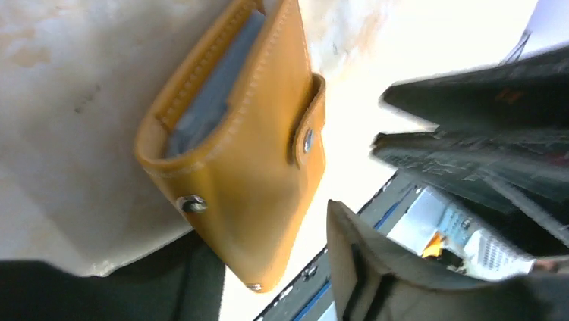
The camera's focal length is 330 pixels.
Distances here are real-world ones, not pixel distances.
Please compute the straight-line distance between pixel (x=82, y=132) and pixel (x=491, y=13). Write numbers in words.

Sixteen inches.

Please compute the straight-line distance between pixel (x=176, y=202) and pixel (x=189, y=102). Write numbers in words.

One inch.

How far is pixel (x=531, y=72) from where the picture was taken? Write numbers in words.

Five inches.

Distance between pixel (x=68, y=76) and pixel (x=531, y=72) please
Write numbers in words.

Six inches.

